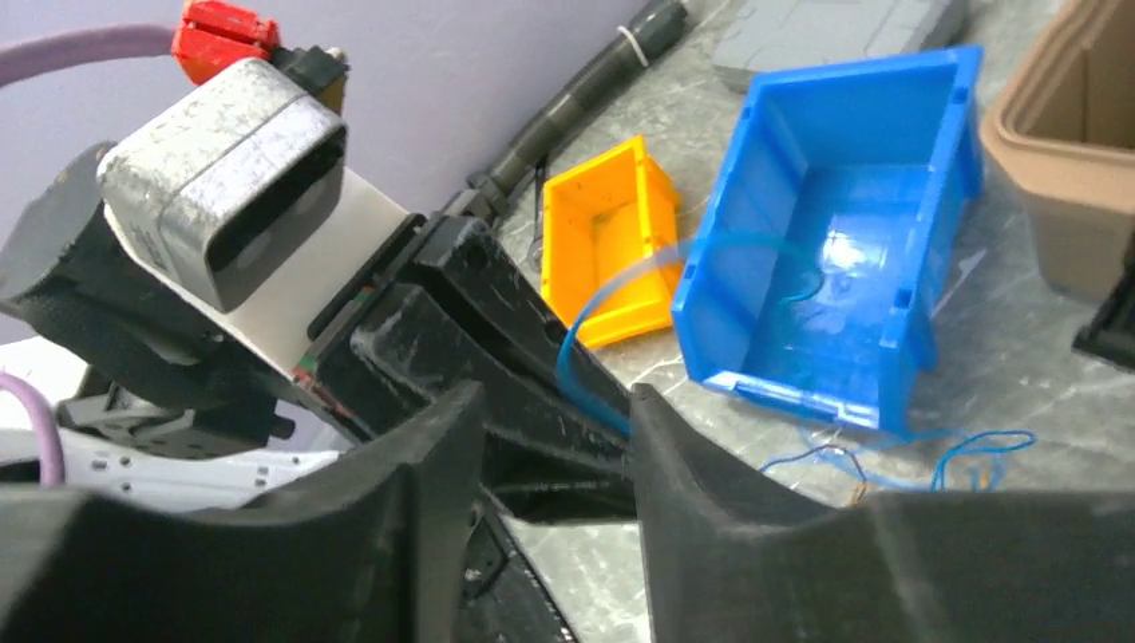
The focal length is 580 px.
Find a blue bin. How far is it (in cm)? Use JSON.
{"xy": [849, 177], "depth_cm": 49.1}
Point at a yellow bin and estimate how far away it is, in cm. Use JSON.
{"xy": [612, 200], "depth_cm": 62.7}
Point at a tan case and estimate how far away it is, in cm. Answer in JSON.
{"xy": [1058, 123], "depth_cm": 28.8}
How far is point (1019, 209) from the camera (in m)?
0.41
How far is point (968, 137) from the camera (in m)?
0.37
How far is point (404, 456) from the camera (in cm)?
9.3
